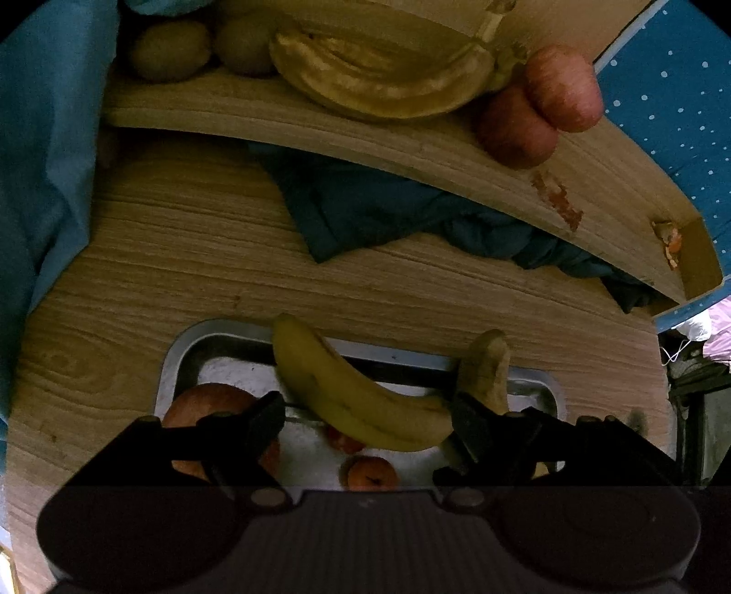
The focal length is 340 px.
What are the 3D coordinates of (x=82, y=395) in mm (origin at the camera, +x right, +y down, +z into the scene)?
(-177, 50, 150)

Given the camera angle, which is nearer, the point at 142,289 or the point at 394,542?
the point at 394,542

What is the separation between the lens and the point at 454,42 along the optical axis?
7.52 inches

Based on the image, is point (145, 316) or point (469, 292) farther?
point (469, 292)

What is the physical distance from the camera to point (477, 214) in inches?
9.69

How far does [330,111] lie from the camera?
0.20 meters

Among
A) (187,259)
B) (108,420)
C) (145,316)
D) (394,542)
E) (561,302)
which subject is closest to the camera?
(394,542)

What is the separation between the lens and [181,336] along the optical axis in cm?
17.5

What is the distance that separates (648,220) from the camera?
31.5 centimetres

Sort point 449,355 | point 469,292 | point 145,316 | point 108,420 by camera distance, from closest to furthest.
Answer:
point 108,420
point 145,316
point 449,355
point 469,292

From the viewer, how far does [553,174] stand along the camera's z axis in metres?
0.26

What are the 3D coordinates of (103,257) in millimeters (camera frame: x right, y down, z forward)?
(-188, -41, 183)

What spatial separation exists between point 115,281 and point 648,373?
55.1cm

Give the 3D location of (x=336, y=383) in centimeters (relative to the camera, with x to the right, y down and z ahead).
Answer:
(-1.4, 3.2, 15.6)

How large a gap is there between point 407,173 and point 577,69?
14.9 centimetres

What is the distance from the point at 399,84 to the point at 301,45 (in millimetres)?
69

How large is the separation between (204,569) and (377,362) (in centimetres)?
17.4

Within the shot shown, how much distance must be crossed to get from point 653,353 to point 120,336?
565 mm

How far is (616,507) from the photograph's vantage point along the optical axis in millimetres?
46

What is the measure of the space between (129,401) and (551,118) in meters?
0.34

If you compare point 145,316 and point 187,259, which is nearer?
point 145,316

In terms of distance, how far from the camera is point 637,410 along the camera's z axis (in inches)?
11.12

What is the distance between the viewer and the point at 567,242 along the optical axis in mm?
259
